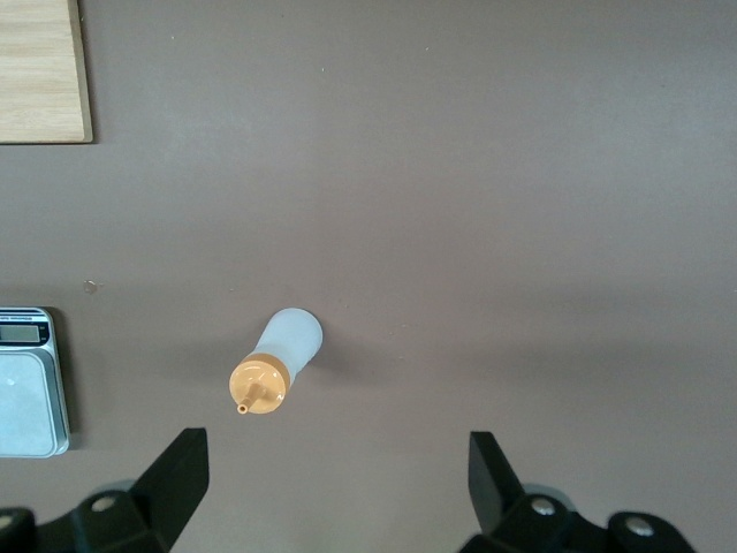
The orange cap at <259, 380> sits 10.1 inches from the gripper's fingertips.
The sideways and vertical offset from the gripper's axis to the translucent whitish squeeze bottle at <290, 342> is 2.8 inches left and 1.7 inches down.
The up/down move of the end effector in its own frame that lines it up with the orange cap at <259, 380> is 2.4 inches down.
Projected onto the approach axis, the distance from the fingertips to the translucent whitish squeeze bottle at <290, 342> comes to 11.8 inches.
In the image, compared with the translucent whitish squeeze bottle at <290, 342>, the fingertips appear lower.
